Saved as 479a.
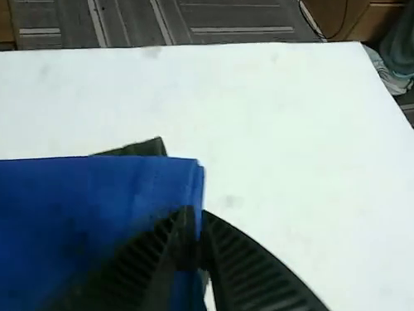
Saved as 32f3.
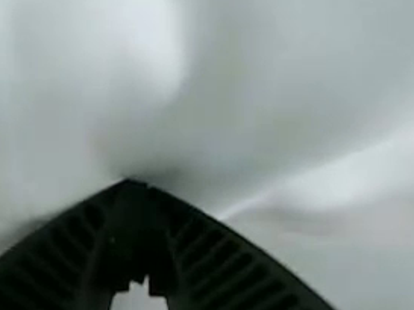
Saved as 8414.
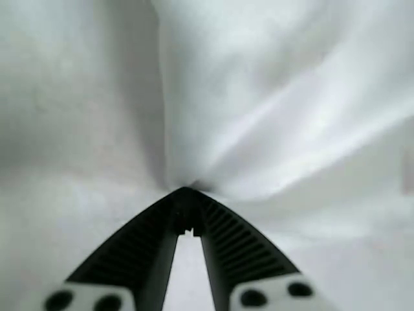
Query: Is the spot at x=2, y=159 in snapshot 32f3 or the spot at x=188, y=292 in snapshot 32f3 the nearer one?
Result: Should be the spot at x=188, y=292 in snapshot 32f3.
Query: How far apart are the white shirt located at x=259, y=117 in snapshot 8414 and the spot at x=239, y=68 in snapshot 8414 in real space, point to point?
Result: I get 2.1cm.
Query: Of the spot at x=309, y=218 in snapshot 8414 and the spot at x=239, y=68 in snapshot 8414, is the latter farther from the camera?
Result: no
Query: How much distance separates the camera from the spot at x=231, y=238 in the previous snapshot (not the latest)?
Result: It's roughly 12.5cm from the lens.
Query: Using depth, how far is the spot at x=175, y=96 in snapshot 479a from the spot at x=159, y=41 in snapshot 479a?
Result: Somewhere around 114.6cm.
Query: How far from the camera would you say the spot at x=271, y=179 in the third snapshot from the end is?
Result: Depth: 26.8cm.
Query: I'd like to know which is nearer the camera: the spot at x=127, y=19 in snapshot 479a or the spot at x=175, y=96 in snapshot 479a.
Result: The spot at x=175, y=96 in snapshot 479a is nearer.
